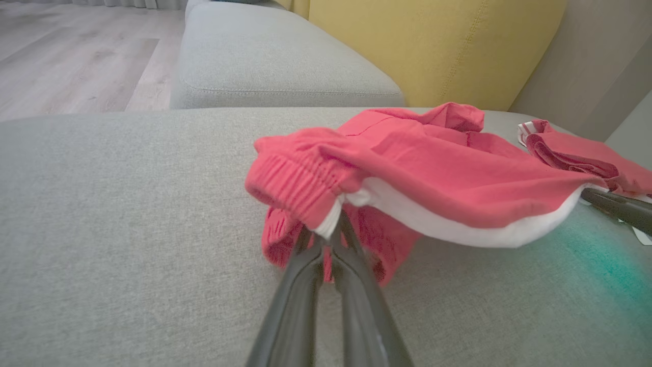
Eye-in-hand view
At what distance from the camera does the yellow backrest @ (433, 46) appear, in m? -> about 0.607 meters
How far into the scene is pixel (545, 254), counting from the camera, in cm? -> about 21.7 centimeters
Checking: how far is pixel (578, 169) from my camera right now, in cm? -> about 28.9 centimeters
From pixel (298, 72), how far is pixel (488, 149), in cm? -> about 45.1 centimeters
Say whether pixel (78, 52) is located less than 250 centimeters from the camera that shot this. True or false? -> true
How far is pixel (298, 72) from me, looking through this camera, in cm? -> about 55.9 centimeters
